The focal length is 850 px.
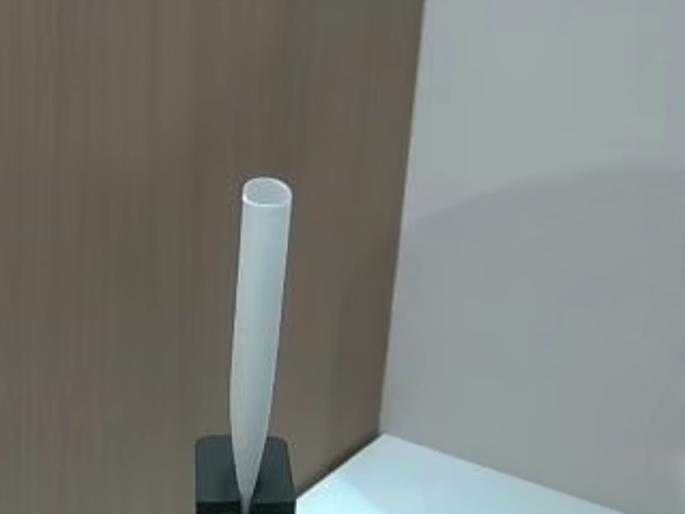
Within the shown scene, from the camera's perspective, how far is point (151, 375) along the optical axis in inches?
18.16

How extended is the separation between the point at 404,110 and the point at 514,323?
0.188 meters

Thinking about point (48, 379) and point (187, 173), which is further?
point (187, 173)

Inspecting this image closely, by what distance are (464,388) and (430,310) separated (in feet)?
0.231

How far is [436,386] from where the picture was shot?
733 mm

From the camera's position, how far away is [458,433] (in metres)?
0.735

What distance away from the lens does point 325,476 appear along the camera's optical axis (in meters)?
0.690

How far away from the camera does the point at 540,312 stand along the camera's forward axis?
0.683 meters

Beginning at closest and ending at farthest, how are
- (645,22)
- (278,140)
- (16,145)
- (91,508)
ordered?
(16,145) → (91,508) → (278,140) → (645,22)

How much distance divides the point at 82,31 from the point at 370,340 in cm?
40.7

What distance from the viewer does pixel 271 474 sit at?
6.36 inches

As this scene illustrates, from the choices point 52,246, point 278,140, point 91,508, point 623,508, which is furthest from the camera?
point 623,508

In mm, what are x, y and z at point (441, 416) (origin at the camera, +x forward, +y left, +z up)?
(738, -82, -136)

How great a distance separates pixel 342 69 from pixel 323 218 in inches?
4.00

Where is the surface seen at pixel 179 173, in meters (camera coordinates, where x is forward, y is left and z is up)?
(0.450, 0.088, 0.045)

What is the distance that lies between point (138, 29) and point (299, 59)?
149mm

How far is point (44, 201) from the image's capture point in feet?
1.199

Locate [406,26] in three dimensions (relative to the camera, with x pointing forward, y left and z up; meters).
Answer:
(0.650, -0.046, 0.171)

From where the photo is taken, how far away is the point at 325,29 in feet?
1.811

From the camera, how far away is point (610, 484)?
0.693m

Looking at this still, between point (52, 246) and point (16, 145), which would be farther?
point (52, 246)

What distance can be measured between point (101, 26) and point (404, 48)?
0.319 meters

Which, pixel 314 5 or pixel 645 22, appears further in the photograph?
pixel 645 22
